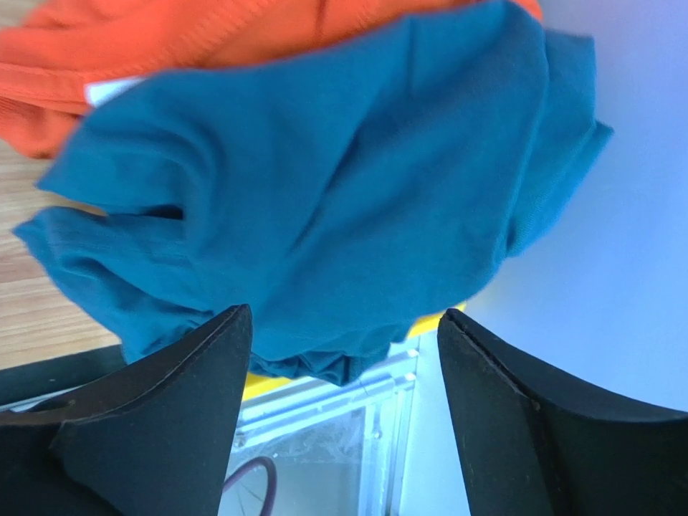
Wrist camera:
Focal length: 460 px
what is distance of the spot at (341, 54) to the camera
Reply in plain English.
0.168 metres.
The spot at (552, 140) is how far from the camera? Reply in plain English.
The depth is 0.187 metres.
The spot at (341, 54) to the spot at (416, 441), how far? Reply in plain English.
roughly 0.447 metres
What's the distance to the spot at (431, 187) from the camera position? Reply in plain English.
The depth is 0.188 metres.
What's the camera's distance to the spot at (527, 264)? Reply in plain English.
0.376 metres.
